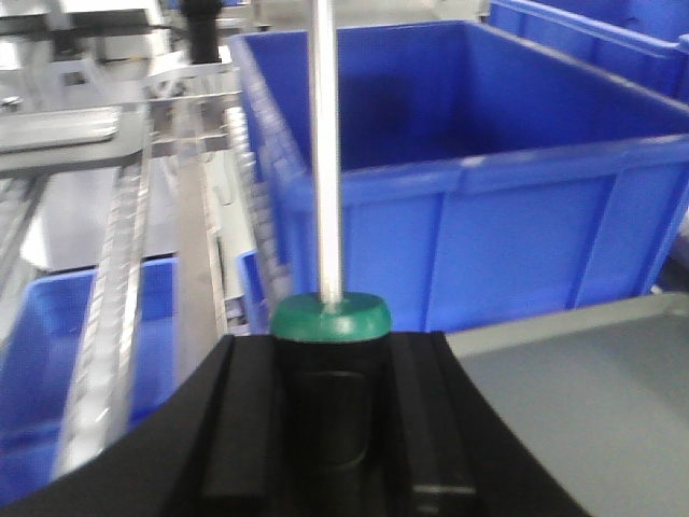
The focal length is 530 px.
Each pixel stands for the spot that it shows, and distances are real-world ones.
| point 72,485 to point 620,349 straight line | 46.9 centimetres |
| point 321,422 depth from viewpoint | 10.3 centimetres |
| point 321,422 / point 45,241 distance | 167.5 centimetres |
